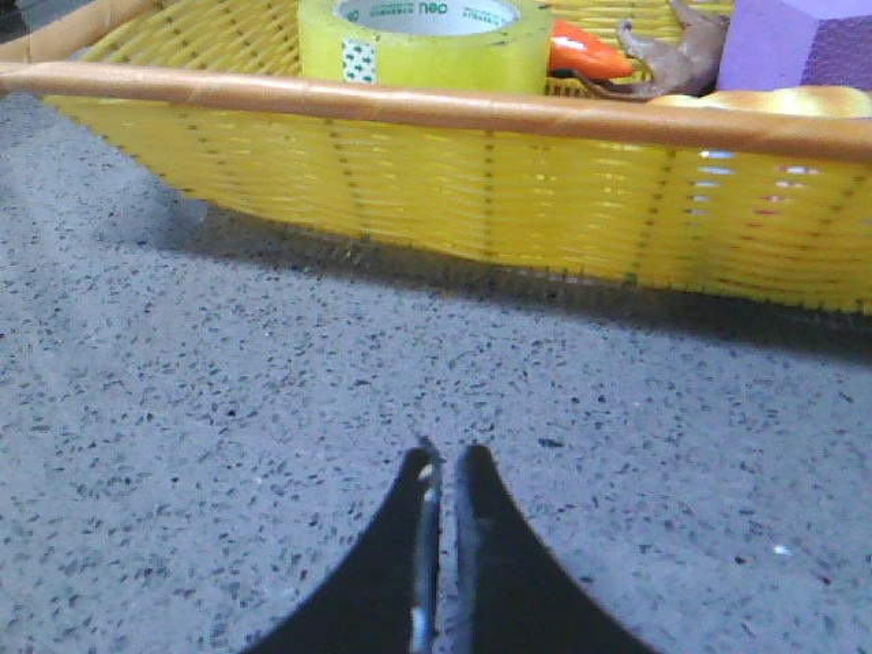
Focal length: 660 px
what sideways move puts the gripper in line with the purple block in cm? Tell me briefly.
It's 14.8 centimetres to the right.

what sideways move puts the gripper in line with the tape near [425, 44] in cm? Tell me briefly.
It's 0.4 centimetres to the left.

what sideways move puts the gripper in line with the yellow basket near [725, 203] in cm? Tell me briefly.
It's 7.4 centimetres to the right.

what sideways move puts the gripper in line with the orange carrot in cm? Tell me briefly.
It's 7.2 centimetres to the right.

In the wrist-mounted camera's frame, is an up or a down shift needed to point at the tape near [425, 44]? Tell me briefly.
Should be up.

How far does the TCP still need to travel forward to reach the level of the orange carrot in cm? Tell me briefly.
Approx. 26.4 centimetres.

